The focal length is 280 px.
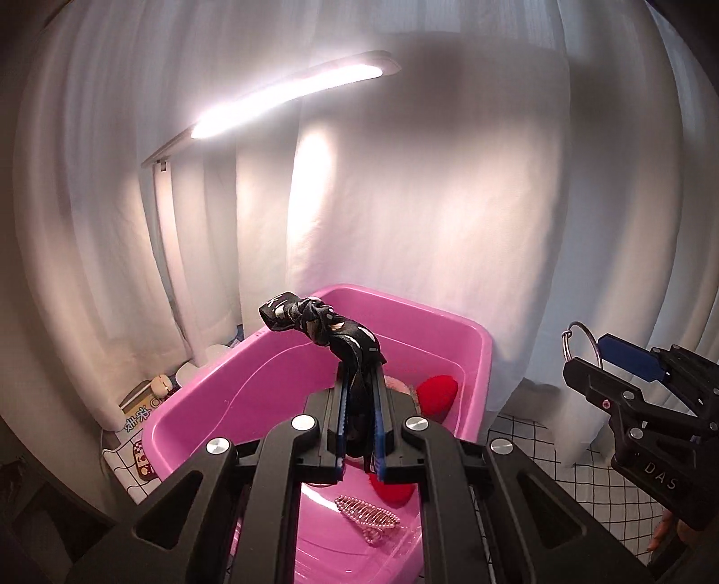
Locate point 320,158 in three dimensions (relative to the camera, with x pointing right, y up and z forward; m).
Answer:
(-0.048, 0.172, 0.303)

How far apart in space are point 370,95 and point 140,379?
0.629 m

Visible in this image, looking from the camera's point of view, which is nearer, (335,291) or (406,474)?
(406,474)

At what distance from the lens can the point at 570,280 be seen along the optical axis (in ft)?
1.012

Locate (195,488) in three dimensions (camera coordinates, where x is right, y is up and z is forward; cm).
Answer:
(-4.3, -4.9, 5.0)

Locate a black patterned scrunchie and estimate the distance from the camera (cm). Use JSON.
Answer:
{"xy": [321, 323], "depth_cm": 12.1}

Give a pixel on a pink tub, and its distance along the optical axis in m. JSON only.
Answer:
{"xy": [454, 323], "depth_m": 0.354}

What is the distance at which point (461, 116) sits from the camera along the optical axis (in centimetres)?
26.9

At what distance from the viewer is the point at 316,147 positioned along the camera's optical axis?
296 millimetres

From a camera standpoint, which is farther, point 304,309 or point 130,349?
point 130,349

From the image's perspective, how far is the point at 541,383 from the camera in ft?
1.234

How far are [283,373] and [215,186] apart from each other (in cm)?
35.8

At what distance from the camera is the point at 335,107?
272mm

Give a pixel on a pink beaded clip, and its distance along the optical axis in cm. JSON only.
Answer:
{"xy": [369, 512], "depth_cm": 25.2}

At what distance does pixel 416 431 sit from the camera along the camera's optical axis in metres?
0.074

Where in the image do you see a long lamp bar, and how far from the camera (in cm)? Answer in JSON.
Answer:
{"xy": [288, 96], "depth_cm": 18.8}

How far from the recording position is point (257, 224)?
43.2 centimetres

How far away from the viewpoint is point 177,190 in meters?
0.338

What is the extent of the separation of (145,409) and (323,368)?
357 mm

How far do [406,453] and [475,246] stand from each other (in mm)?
296

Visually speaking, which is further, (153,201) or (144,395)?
(144,395)
